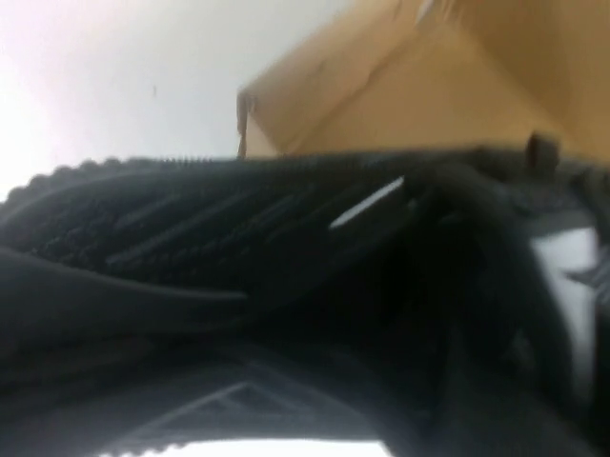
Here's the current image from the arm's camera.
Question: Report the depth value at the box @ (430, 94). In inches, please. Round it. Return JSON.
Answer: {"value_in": 17}

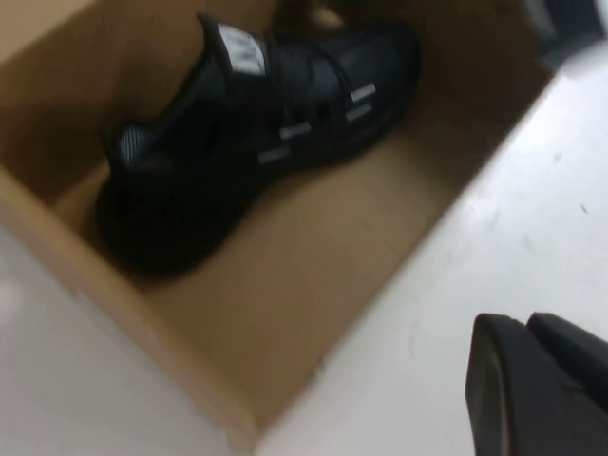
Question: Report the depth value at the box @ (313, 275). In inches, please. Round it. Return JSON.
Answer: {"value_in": 16}

